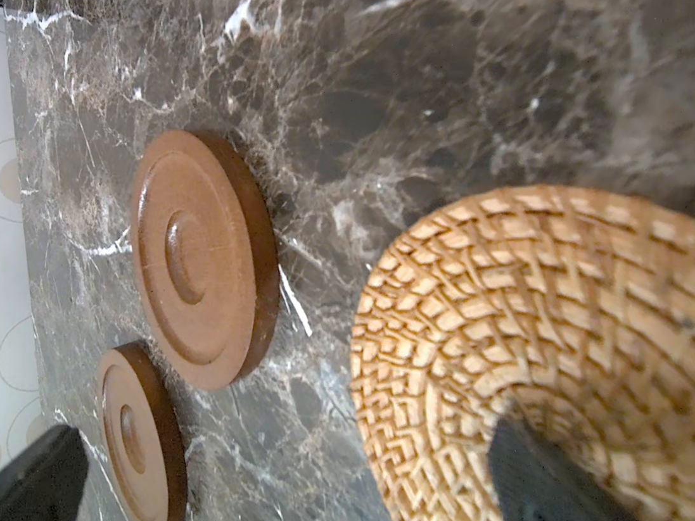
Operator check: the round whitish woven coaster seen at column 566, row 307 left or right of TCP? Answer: Right
